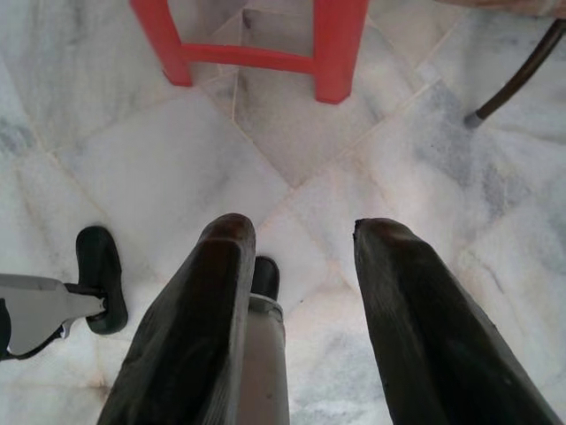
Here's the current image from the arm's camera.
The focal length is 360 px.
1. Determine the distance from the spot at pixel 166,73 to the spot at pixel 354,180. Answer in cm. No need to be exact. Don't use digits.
Thirty-eight centimetres.
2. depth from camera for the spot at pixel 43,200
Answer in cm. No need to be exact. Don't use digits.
Sixty-six centimetres.
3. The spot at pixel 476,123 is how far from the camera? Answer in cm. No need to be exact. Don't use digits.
Sixty-five centimetres.
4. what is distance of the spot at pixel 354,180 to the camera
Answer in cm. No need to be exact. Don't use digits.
Sixty-five centimetres.
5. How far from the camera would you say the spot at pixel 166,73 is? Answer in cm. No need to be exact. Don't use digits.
Sixty-one centimetres.
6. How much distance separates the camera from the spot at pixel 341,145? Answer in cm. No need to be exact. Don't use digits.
Sixty-five centimetres.
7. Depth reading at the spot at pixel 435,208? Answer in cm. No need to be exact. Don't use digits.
Sixty-five centimetres.
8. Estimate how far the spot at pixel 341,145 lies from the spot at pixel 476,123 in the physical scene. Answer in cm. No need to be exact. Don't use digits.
Twenty-five centimetres.
